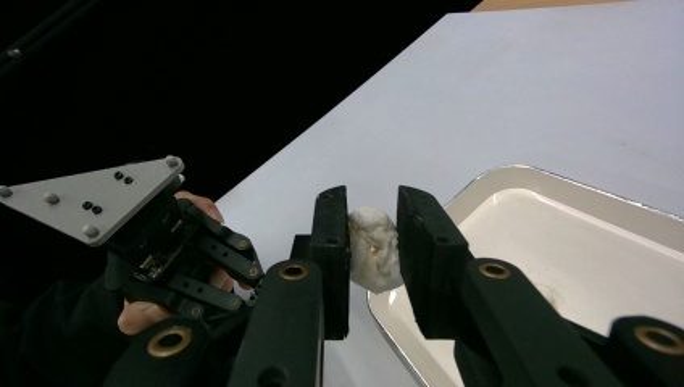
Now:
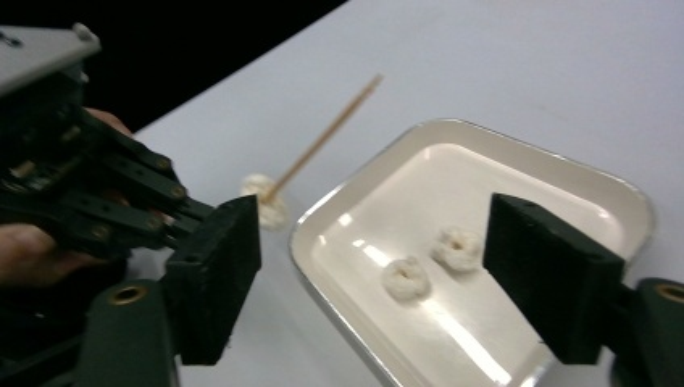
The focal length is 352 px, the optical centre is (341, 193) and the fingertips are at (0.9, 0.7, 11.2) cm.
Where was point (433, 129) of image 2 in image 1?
[500, 176]
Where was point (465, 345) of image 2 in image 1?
out of view
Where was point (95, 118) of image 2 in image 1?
[194, 205]
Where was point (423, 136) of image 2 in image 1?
[490, 182]
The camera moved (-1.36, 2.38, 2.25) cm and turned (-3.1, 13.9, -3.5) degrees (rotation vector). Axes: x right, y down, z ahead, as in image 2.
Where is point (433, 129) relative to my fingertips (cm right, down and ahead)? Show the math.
Same point in image 1: (500, 176)
Lens distortion: small
Without the rotation = (500, 176) rotated by (3.1, -13.9, 3.5) degrees = (407, 165)
Parallax in y = 165 - 129 = 36 px
Pixels from centre = 165 - 193 = -28 px
Depth = (focal length * move down - pixels from centre * move ahead) / parallax = (352 * 2.38 - (-28) * 2.25) / 36 = (837.76 - (-63)) / 36 = 900.76 / 36 = 25.0 cm
Right of the camera = (x - centre x) * depth / focal length = (433 - 341) * 25.0 / 352 = 6.5 cm
Down from the camera = (y - centre y) * depth / focal length = (129 - 193) * 25.0 / 352 = -4.5 cm
Offset = (right, down, depth) - fingertips = (6.5, -4.5, 25.0) - (0.9, 0.7, 11.2) = (5.6, -5.2, 13.8) cm
Between the fingers? no
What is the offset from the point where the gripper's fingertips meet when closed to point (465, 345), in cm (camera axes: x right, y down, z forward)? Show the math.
Same point in image 1: out of view, so can't triangulate
Estimated depth: about 16.2 cm
Right of the camera = (x - centre x) * depth / focal length = (465 - 341) * 16.2 / 352 = 5.7 cm
Down from the camera = (y - centre y) * depth / focal length = (345 - 193) * 16.2 / 352 = 7.0 cm
Offset = (right, down, depth) - fingertips = (5.7, 7.0, 16.2) - (0.9, 0.7, 11.2) = (4.8, 6.3, 5.0) cm
Between the fingers? no
